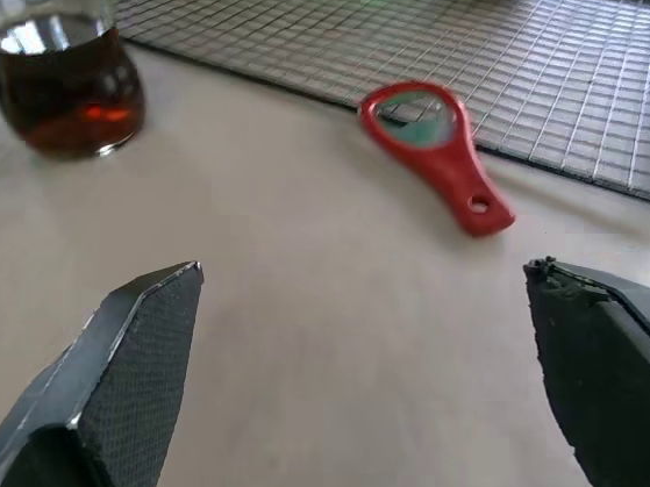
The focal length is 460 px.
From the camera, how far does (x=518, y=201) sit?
190mm

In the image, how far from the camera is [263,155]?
0.21 meters

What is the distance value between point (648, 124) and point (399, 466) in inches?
8.63

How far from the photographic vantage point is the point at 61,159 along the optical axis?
0.20m

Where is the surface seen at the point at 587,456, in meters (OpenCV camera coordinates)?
(0.043, 0.035, 0.077)

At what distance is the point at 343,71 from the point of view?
261 millimetres

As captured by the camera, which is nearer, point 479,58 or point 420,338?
point 420,338

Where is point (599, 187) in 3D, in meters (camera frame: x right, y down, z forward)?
(0.118, -0.024, 0.198)

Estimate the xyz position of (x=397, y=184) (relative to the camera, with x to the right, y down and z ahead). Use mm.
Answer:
(30, -25, 196)

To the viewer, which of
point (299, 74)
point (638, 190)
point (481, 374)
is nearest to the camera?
point (481, 374)

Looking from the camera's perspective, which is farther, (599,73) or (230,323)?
(599,73)

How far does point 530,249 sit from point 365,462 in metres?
0.10

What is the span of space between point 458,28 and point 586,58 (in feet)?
0.27

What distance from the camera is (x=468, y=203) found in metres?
0.18

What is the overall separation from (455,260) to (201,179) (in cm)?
10.8

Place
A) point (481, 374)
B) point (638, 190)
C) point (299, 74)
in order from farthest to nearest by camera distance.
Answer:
point (299, 74) > point (638, 190) > point (481, 374)

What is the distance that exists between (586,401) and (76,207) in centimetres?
18.1

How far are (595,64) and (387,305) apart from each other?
0.23 m

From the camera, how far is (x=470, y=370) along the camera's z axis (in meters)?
0.14

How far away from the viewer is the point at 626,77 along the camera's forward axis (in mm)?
270

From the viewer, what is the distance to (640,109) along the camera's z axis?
0.24m

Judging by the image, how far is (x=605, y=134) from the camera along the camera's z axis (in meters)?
0.23
